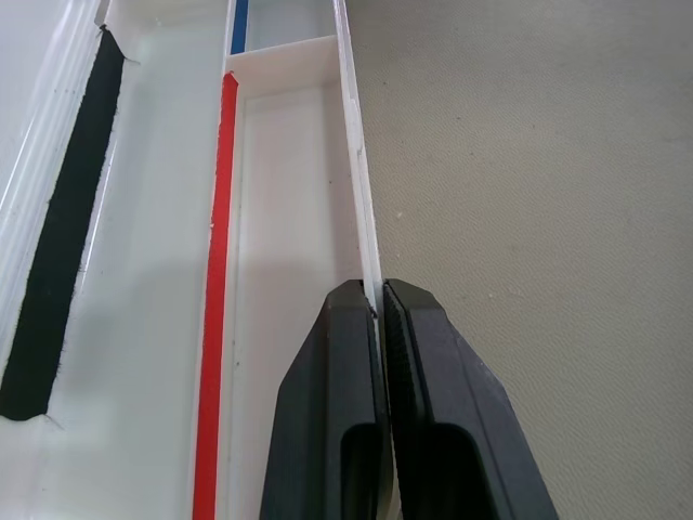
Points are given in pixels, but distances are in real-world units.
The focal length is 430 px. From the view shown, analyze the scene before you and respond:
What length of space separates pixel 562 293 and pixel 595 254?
0.016 meters

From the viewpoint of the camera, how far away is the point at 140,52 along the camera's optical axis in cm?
16.3

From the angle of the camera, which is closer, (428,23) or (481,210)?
(481,210)

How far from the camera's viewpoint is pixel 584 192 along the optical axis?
12.6 centimetres

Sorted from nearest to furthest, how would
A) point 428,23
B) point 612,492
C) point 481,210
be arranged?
1. point 612,492
2. point 481,210
3. point 428,23

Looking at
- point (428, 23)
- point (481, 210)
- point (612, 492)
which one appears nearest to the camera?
point (612, 492)

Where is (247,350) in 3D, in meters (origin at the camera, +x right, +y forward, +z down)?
(-0.026, 0.110, 0.023)

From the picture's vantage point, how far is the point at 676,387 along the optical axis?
0.098 meters

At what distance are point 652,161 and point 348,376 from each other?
0.403ft

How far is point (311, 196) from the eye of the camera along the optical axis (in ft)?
0.434

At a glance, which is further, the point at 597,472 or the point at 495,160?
the point at 495,160

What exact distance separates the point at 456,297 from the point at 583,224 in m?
0.044

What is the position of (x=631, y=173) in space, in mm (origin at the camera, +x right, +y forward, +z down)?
(86, 128, -27)

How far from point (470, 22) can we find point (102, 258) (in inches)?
6.24

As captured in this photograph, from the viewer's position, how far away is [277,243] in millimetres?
126

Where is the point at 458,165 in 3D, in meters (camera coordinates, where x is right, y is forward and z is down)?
(0.035, 0.135, -0.031)

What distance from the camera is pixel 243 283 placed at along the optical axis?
0.120 metres

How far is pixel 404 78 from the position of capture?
0.507ft

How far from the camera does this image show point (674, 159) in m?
0.127

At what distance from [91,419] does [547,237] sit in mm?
132

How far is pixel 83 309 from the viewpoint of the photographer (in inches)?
4.77

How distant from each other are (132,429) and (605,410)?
0.374 feet
